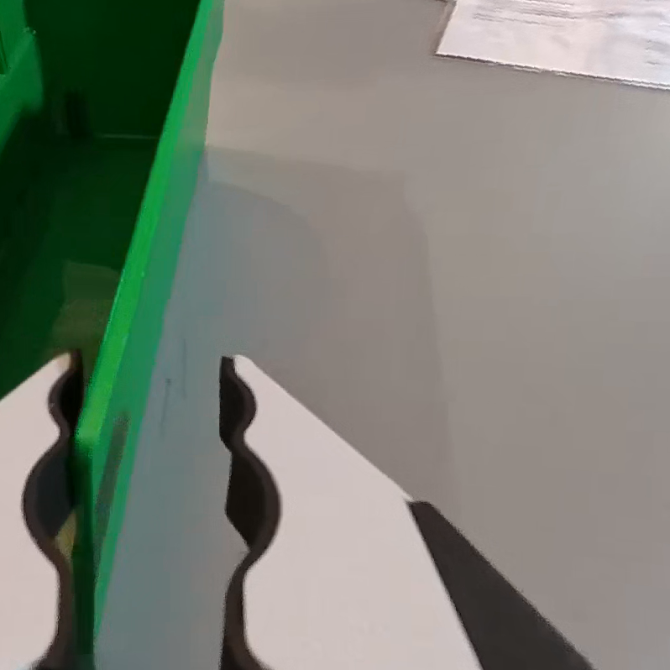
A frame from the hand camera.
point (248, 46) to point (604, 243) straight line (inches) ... 10
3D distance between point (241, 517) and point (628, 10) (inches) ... 20
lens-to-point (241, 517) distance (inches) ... 4
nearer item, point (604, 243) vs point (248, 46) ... point (604, 243)
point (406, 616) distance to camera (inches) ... 3
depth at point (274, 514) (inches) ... 4
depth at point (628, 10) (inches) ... 20
